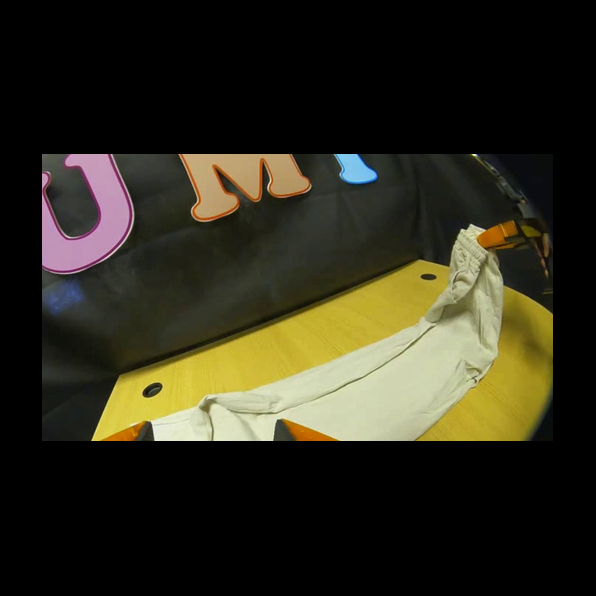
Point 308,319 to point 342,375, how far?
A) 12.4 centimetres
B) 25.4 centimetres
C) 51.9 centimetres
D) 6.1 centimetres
B) 25.4 centimetres
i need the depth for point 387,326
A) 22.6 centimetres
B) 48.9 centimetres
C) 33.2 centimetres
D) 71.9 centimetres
B) 48.9 centimetres
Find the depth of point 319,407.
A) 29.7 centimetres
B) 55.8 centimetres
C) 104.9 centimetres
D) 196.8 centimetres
A) 29.7 centimetres
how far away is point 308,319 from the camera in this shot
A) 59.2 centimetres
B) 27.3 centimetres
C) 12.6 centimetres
A) 59.2 centimetres
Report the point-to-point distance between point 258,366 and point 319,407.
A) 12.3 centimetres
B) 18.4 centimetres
B) 18.4 centimetres
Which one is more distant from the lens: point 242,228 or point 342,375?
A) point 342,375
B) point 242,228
B) point 242,228
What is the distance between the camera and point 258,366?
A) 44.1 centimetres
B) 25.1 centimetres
A) 44.1 centimetres
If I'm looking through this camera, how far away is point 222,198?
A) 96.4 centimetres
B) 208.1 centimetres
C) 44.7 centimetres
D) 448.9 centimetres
C) 44.7 centimetres
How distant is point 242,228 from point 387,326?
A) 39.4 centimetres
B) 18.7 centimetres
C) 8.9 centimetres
A) 39.4 centimetres
